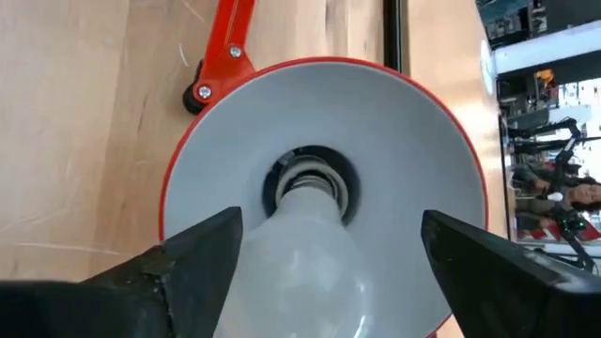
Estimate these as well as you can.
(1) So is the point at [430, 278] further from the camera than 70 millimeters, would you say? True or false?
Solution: True.
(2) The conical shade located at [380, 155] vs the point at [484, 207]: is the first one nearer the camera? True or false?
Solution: False.
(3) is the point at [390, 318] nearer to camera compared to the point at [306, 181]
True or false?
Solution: True.
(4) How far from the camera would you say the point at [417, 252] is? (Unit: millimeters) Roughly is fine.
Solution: 147 millimeters.
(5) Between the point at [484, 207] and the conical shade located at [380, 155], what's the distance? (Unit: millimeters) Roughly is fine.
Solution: 50 millimeters.
